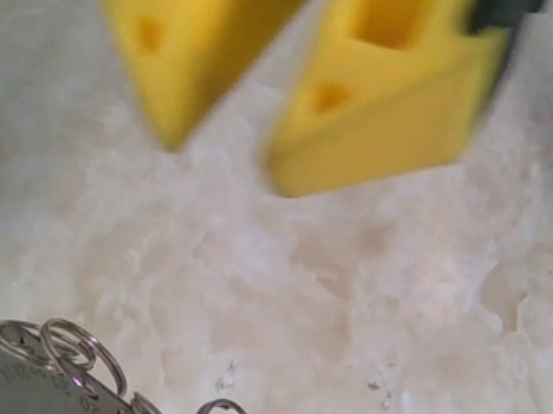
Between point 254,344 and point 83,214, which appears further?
point 83,214

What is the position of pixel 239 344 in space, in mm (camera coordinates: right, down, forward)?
(-17, 65, 309)

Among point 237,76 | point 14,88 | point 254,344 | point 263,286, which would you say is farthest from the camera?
point 14,88

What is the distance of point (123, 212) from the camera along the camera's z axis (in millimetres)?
339

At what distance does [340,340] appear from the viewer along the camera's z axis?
323 mm

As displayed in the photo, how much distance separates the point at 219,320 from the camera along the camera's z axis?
1.032 feet

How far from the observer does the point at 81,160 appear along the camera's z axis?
0.354 m

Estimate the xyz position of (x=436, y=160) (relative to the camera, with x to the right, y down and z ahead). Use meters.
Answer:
(0.028, -0.008, 0.114)

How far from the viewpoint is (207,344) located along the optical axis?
30.6 cm

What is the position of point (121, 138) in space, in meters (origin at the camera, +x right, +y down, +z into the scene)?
(-0.084, -0.037, 0.369)

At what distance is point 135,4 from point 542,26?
20.31 inches

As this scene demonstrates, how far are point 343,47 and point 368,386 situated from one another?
0.793 feet

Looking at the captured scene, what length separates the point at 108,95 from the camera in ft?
1.267

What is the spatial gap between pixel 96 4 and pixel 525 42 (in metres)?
0.326

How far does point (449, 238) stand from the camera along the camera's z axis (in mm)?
381

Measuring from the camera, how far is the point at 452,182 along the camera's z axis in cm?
41.0

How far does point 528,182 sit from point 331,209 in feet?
0.475

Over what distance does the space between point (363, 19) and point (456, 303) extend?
0.912 feet

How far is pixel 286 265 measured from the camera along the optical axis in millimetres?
343

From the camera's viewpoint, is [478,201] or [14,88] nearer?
[14,88]

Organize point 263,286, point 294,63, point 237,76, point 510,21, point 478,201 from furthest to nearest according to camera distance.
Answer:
1. point 294,63
2. point 478,201
3. point 263,286
4. point 237,76
5. point 510,21

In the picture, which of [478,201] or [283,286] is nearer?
[283,286]

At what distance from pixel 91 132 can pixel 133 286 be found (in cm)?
9.9
